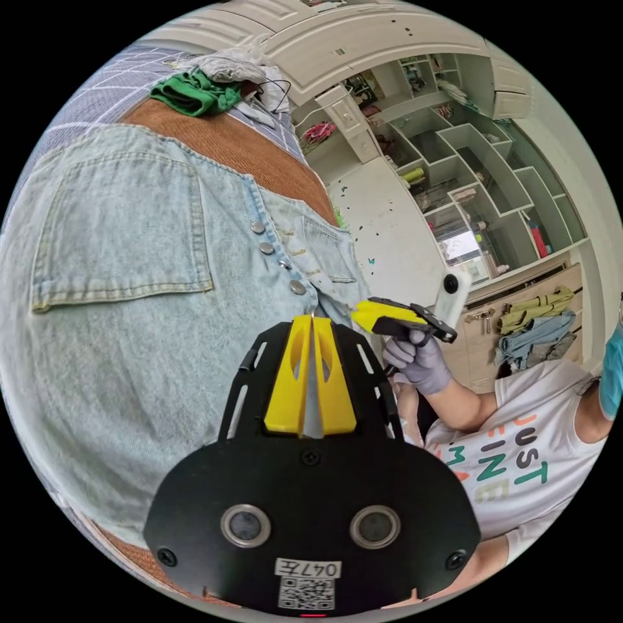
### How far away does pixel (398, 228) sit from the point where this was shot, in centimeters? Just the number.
154.8

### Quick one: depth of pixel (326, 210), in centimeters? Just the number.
61.9

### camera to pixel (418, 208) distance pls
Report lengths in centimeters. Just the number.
140.8

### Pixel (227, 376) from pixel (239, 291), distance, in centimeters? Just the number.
10.3

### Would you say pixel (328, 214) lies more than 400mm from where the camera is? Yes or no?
Yes.

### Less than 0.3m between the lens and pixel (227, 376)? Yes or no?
Yes.

